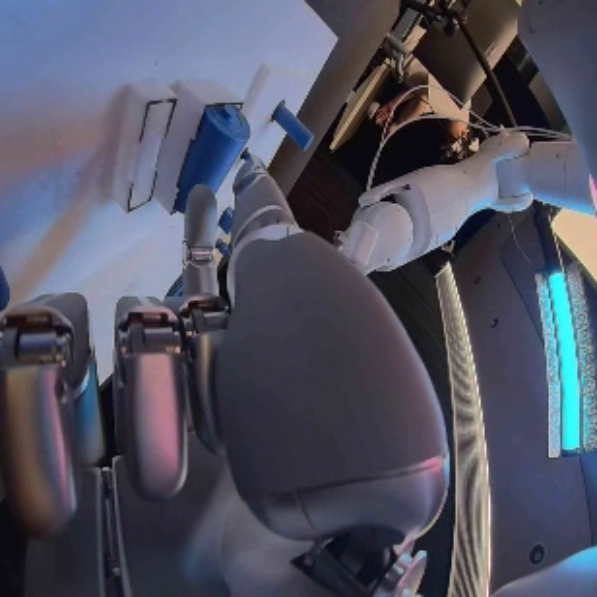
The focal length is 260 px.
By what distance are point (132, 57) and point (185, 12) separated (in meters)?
0.029

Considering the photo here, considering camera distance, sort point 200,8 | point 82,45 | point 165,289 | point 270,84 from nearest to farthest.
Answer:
point 82,45 < point 200,8 < point 270,84 < point 165,289

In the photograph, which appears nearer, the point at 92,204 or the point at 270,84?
the point at 92,204

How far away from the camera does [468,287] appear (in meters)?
2.628

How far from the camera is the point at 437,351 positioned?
2.380 meters

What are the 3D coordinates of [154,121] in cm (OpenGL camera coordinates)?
(-6.1, 6.2, -9.0)

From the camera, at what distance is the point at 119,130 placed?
87mm

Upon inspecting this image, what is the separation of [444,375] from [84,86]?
2.790 metres

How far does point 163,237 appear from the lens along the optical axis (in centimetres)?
20.1

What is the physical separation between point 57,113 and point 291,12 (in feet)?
0.536

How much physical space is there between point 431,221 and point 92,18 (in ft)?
1.417

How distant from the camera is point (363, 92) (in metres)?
1.447

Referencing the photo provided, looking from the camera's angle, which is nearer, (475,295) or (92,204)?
(92,204)

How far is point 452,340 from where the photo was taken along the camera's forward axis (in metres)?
2.568

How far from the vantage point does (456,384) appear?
2293 mm

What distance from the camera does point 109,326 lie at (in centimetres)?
20.3

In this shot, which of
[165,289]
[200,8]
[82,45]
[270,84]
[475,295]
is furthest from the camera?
[475,295]

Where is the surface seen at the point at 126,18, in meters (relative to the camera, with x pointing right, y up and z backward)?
(-0.056, 0.079, -0.056)

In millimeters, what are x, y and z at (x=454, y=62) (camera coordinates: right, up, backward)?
(872, 936, -1042)

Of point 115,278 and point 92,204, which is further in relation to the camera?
point 115,278

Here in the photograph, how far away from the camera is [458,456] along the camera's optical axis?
6.027ft

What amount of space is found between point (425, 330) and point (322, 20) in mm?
2514

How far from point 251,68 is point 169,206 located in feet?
0.312
